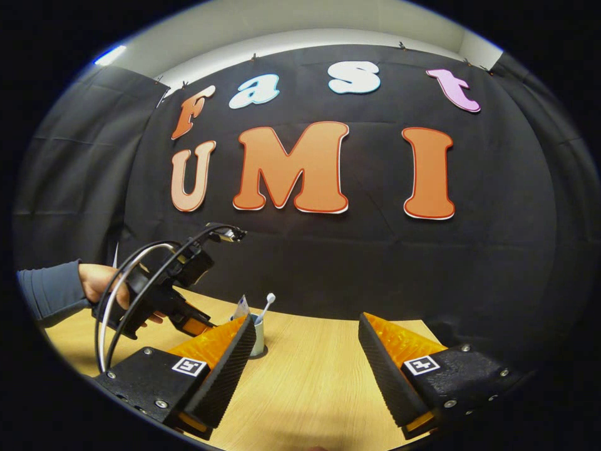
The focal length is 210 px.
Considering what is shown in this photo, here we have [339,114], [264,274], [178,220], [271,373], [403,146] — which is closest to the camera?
[271,373]

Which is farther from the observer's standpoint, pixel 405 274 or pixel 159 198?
pixel 159 198

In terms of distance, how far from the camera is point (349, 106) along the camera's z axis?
19.10 inches

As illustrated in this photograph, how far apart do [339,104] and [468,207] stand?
0.502 m

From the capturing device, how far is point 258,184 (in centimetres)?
57.4

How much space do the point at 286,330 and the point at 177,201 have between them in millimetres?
684

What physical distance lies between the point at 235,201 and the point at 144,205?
575mm

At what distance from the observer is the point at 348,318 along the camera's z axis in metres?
0.544

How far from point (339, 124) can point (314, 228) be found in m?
0.344

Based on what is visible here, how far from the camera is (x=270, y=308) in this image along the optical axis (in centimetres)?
60.9

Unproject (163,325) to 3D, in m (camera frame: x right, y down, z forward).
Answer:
(-0.390, 0.313, 0.395)

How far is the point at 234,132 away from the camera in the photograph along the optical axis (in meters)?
0.604

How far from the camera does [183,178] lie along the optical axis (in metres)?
0.694

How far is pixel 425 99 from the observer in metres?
0.403

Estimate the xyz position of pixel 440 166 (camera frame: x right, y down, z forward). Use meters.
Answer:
(0.369, -0.181, 0.415)

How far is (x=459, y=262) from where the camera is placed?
42.3 cm

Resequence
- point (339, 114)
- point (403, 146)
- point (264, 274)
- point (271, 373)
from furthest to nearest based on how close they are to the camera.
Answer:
point (264, 274)
point (339, 114)
point (403, 146)
point (271, 373)

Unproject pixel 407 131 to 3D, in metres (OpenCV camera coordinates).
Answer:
(0.290, -0.297, 0.435)

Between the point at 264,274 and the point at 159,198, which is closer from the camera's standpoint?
the point at 264,274

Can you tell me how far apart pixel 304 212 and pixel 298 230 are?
0.188ft

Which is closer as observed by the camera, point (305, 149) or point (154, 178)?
point (305, 149)

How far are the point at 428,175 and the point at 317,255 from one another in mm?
391

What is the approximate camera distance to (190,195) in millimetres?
680
